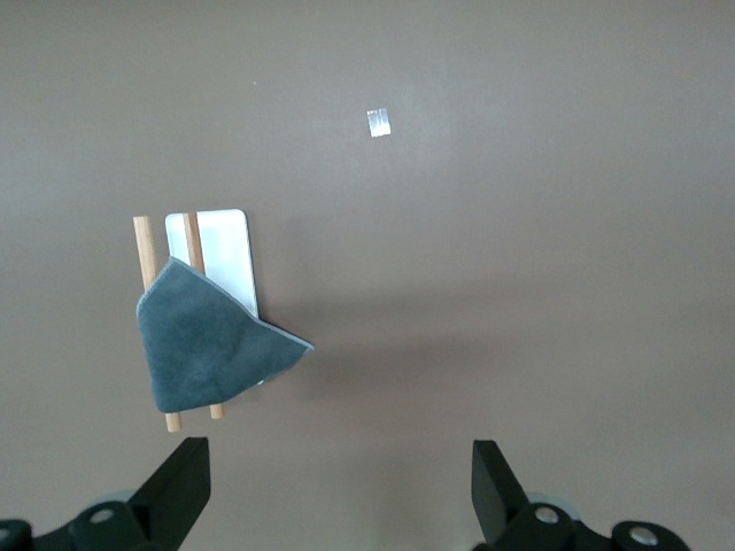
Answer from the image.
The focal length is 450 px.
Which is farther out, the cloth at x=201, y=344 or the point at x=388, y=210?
point at x=388, y=210
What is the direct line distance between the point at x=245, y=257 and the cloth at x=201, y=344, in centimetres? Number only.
14.0
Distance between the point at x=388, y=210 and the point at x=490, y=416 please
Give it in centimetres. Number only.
31.7
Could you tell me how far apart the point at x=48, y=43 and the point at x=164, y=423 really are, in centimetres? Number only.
52.7
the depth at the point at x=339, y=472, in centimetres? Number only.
64.5
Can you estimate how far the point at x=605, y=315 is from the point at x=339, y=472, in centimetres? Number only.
43.1
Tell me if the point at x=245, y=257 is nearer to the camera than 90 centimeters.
Yes
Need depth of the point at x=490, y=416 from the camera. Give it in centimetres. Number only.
61.9
